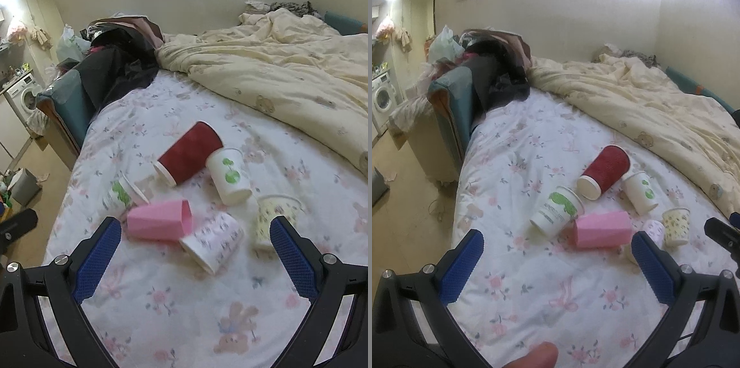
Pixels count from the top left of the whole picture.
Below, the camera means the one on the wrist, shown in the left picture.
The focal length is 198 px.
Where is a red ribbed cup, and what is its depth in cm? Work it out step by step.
Pixel: (189, 153)
Edges: (165, 177), (215, 131)
Apparent size = √((215 - 165)² + (177 - 131)²) = 68 px
True size ≈ 13.0 cm
Distance = focal length · true size / apparent size = 198 · 13.0 / 68 = 37.9 cm
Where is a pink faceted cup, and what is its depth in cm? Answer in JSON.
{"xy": [160, 220], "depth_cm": 28.3}
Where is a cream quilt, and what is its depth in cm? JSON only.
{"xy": [332, 79], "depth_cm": 42.5}
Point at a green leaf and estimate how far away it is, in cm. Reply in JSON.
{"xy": [230, 175], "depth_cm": 31.3}
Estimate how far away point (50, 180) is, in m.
1.272
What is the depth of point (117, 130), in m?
0.549
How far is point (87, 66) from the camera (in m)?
0.605
